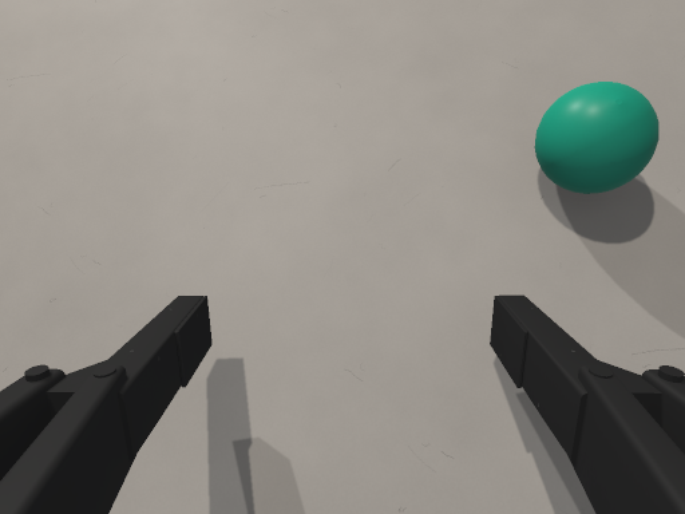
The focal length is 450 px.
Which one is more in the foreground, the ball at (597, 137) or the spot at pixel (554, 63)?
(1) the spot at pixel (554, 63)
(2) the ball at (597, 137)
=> 2
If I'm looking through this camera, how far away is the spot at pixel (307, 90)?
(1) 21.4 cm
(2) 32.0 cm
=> 1
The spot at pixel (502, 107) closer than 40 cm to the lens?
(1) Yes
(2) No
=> 1
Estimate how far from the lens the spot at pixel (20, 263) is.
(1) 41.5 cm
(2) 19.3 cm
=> 2
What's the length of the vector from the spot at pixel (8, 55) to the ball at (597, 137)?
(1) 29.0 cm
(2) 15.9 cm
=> 1
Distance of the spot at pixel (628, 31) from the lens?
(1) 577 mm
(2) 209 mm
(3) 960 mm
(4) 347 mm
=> 2
